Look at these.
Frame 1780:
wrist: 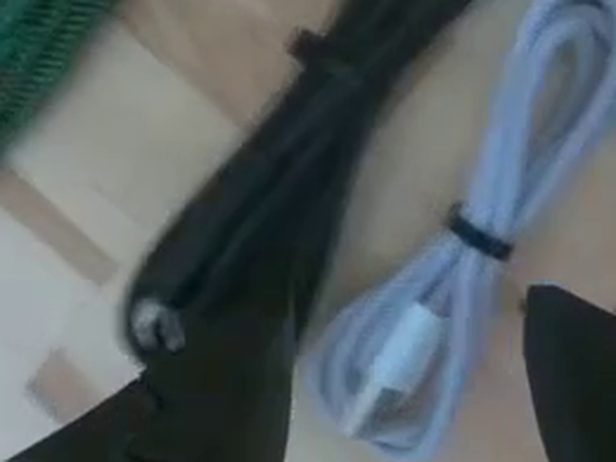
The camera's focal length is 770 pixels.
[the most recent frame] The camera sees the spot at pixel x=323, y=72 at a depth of 5.9 inches.
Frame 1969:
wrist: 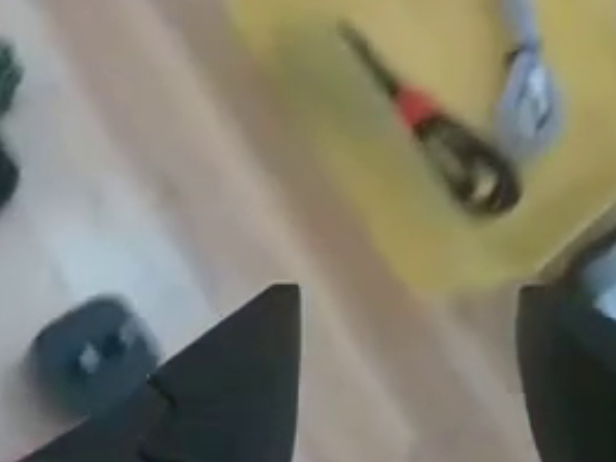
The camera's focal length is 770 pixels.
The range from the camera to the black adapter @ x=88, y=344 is 9.6 inches.
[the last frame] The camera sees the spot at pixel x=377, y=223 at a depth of 13.0 inches.
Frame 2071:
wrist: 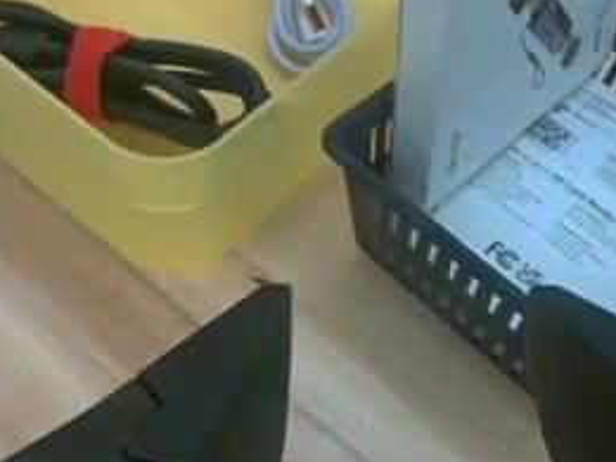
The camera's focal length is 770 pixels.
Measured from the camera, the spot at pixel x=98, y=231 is 9.5 inches away.
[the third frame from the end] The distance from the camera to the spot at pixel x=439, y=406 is 6.2 inches.
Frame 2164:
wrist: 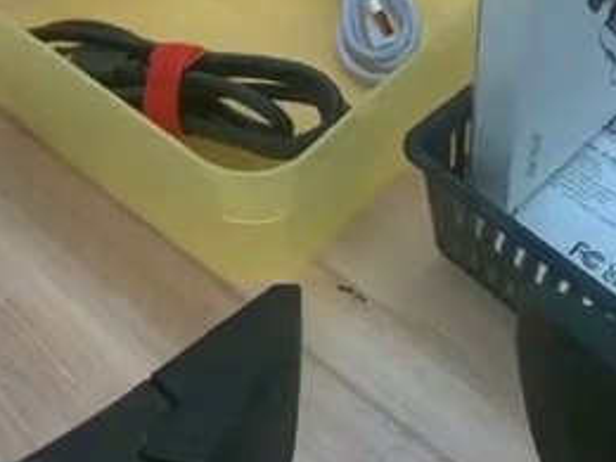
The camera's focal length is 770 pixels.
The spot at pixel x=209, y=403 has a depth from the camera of 2.8 inches.
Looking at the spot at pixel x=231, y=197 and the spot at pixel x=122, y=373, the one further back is the spot at pixel x=122, y=373.
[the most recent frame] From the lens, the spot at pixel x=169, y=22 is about 12.4 inches away.
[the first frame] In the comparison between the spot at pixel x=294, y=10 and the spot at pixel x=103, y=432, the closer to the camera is the spot at pixel x=103, y=432.
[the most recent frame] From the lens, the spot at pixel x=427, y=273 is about 9.8 inches away.
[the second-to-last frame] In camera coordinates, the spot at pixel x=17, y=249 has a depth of 9.6 inches.
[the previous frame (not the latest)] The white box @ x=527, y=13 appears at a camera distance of 8.5 inches.
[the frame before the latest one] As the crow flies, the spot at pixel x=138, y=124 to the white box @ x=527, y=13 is 5.1 inches.
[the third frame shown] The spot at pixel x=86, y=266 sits 9.5 inches from the camera.
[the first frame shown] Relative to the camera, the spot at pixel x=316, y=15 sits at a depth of 6.5 inches.
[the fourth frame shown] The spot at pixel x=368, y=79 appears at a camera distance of 11.6 inches.
